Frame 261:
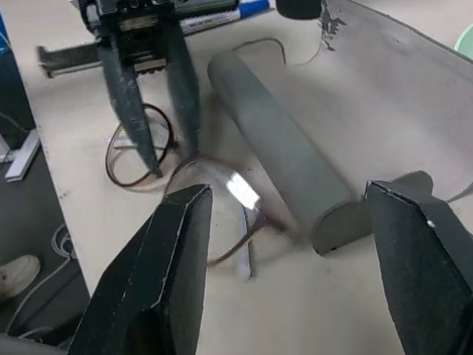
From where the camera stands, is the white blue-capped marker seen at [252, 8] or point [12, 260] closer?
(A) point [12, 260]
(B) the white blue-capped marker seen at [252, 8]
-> (B) the white blue-capped marker seen at [252, 8]
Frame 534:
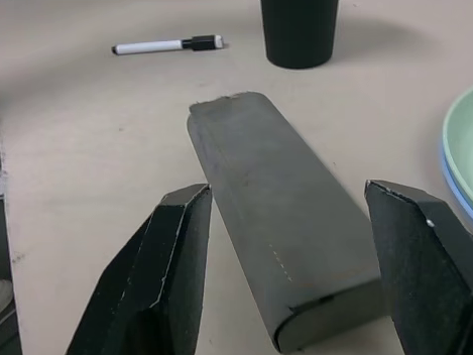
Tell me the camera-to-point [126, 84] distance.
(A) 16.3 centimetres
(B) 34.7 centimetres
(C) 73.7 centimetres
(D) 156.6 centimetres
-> (B) 34.7 centimetres
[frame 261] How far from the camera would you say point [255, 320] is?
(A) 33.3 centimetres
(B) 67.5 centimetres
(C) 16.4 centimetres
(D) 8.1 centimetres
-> (C) 16.4 centimetres
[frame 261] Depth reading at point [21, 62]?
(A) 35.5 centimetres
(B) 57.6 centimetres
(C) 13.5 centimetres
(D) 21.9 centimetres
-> (A) 35.5 centimetres
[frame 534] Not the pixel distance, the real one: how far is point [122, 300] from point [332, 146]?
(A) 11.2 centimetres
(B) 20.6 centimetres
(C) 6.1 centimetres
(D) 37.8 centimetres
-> (B) 20.6 centimetres
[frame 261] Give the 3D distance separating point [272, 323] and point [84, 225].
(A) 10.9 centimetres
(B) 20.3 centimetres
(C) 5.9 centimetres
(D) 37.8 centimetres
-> (A) 10.9 centimetres
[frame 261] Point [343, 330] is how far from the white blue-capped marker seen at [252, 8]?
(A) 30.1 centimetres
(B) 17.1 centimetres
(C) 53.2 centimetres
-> (A) 30.1 centimetres
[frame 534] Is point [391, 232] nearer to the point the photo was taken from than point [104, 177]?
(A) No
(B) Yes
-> (B) Yes
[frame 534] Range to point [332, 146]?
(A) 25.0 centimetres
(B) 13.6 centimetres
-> (A) 25.0 centimetres
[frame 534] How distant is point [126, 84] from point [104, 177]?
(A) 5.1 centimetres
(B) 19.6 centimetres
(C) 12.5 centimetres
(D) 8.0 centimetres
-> (C) 12.5 centimetres
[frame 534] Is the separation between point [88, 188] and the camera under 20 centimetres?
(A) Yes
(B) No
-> (B) No
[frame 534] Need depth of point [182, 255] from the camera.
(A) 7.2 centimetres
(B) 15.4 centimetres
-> (A) 7.2 centimetres
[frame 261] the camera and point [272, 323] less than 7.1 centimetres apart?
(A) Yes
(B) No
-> (B) No
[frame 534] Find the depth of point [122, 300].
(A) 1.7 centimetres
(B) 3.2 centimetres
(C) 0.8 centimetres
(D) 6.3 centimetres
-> (D) 6.3 centimetres
